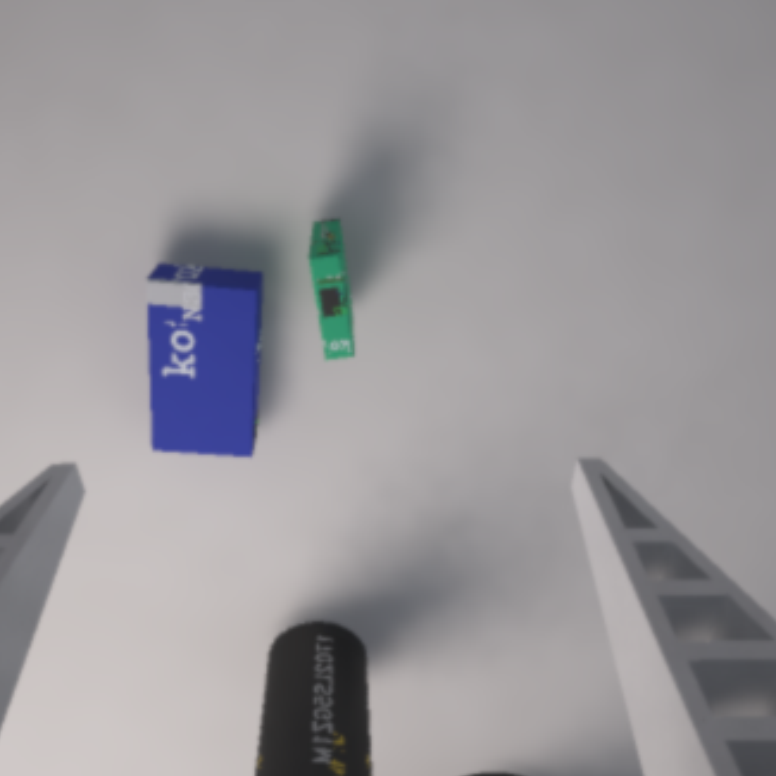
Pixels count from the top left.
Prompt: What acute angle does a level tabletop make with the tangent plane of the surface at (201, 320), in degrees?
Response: 0°

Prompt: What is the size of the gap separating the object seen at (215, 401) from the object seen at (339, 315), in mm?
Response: 23 mm

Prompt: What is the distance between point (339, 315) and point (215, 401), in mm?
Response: 76 mm

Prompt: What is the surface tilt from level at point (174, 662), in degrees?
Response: 0°

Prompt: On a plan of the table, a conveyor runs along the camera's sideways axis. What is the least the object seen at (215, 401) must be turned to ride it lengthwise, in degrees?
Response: 84°

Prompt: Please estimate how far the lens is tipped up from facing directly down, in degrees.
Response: 26°

